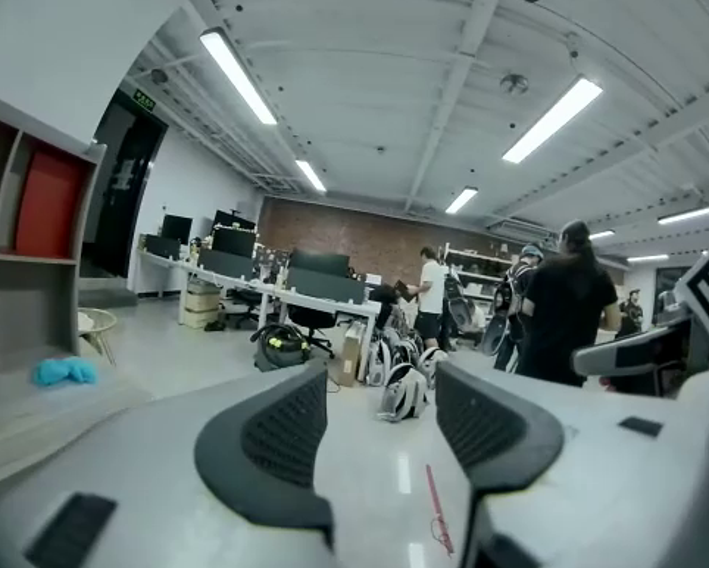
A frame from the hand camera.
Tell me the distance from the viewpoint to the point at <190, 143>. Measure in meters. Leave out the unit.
3.05
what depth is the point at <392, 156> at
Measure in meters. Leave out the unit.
3.01
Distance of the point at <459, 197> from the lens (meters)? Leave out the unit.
3.07
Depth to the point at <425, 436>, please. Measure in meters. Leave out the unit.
1.47
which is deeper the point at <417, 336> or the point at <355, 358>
point at <417, 336>
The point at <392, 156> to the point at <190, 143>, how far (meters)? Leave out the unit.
3.55
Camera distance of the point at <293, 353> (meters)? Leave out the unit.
2.04
